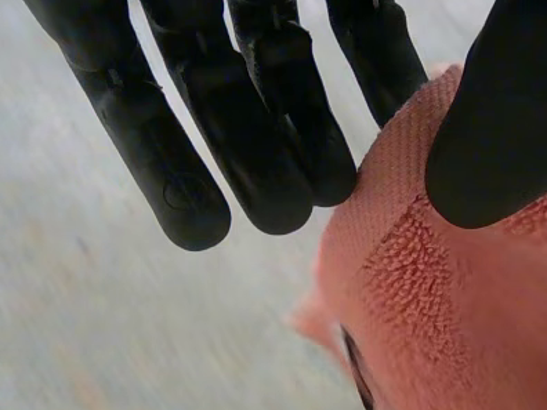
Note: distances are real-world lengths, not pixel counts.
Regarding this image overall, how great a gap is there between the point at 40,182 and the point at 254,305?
0.999ft

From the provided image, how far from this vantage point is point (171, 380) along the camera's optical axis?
1.876ft

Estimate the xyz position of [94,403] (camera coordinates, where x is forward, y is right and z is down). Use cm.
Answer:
(57.0, -18.3, 20.5)

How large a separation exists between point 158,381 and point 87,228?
20.1 cm

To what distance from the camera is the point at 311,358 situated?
1.855ft

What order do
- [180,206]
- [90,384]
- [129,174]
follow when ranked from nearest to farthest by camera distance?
[180,206] → [90,384] → [129,174]

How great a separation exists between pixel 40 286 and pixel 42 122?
0.219 metres

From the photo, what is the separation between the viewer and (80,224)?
0.660 metres

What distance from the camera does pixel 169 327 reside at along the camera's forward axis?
0.596 m

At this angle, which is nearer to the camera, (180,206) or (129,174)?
(180,206)

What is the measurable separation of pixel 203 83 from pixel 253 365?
0.481 metres

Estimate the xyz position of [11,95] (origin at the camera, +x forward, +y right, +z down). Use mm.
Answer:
(747, -332, -138)

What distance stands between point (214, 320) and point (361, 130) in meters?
0.293

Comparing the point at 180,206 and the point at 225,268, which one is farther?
the point at 225,268

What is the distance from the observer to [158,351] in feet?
1.924

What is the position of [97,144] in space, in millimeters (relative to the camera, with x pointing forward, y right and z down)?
(704, -215, -74)

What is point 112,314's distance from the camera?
0.609 m

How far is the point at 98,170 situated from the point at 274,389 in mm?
340

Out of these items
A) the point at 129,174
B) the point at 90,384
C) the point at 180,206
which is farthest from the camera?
the point at 129,174

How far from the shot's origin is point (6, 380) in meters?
0.590

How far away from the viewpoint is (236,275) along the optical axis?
2.013ft

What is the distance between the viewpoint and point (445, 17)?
2.442 feet
